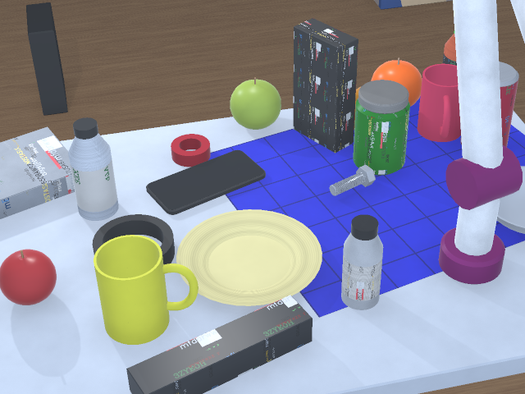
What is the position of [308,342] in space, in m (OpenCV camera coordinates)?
(0.051, 0.163, 1.032)

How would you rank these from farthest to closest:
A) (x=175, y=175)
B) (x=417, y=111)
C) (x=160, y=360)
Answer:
(x=417, y=111)
(x=175, y=175)
(x=160, y=360)

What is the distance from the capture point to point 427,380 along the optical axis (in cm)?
99.9

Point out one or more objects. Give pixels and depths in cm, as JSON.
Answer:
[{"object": "mug", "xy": [139, 296], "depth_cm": 99.5}, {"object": "box", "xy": [325, 84], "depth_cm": 127.5}]

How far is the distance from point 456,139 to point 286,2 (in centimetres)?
213.9

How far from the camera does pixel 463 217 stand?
1071mm

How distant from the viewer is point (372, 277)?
41.13 inches

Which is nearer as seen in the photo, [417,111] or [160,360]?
[160,360]

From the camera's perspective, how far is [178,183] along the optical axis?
126.1 centimetres

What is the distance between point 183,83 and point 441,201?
1810 mm

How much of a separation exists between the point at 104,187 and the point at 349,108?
36.3cm

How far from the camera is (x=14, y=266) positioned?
3.466 ft

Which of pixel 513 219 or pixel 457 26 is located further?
pixel 513 219

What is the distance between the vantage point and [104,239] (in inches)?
45.47

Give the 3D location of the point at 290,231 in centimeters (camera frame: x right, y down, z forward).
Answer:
(3.6, 4.3, 117.1)

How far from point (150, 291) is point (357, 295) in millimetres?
238

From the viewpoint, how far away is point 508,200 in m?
1.22

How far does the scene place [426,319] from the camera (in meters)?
1.06
